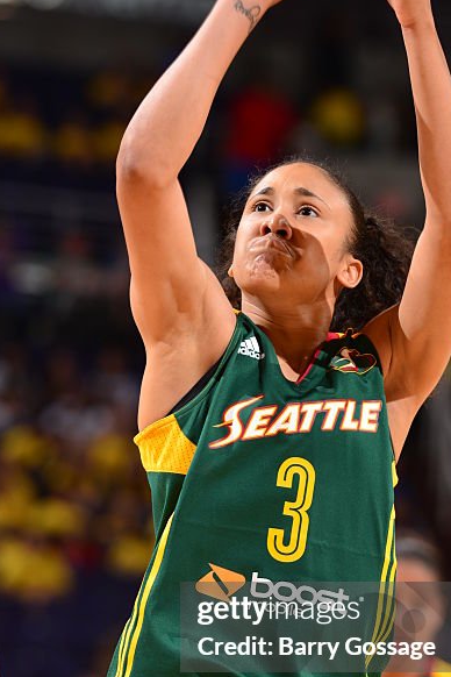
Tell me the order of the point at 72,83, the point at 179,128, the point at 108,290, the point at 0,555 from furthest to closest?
the point at 72,83
the point at 108,290
the point at 0,555
the point at 179,128

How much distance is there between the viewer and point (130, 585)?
18.7 m

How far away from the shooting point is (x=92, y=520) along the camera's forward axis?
2005 cm

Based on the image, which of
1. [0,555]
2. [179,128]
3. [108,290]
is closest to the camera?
[179,128]

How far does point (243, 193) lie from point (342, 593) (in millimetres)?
1290

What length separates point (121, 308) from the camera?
2347 centimetres

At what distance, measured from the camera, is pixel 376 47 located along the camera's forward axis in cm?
2990

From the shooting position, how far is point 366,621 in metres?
5.05

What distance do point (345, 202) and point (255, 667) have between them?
1.11 meters

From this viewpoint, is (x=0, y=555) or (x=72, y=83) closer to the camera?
(x=0, y=555)

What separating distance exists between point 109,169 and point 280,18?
11.7ft

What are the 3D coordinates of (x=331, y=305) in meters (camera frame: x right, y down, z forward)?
(0.20, -0.06, 5.58)

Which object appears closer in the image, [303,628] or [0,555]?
[303,628]

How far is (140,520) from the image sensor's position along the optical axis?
65.2ft

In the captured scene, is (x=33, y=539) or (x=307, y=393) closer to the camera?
(x=307, y=393)

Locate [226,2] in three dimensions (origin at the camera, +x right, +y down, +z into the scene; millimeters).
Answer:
(1, -576, 5040)

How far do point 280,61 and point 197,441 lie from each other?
984 inches

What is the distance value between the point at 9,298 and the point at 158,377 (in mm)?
18131

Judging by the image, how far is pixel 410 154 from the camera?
91.6 ft

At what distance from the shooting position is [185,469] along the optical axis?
502 cm

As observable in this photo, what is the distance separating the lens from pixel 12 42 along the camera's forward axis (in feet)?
94.4

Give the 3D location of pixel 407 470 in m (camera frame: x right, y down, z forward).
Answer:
(1.50, 1.08, 23.99)

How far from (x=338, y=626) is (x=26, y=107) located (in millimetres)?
22762
